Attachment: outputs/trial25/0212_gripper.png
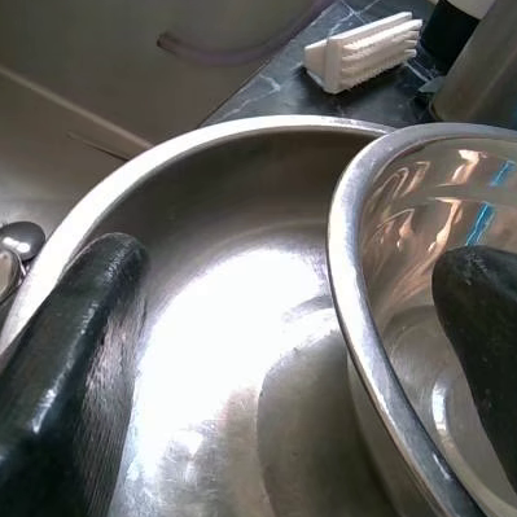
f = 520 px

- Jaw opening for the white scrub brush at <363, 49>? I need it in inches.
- 1.0 inches.
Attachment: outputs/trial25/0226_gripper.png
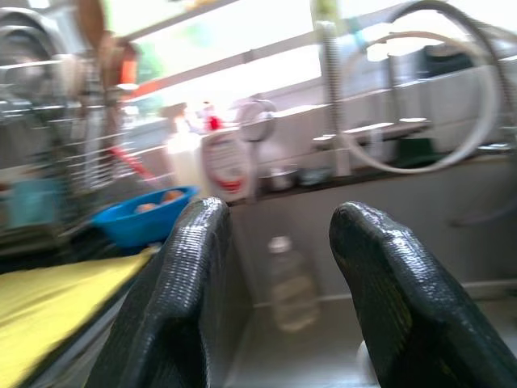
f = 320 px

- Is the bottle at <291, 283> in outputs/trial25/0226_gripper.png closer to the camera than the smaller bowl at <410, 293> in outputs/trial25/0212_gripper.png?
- Nope.
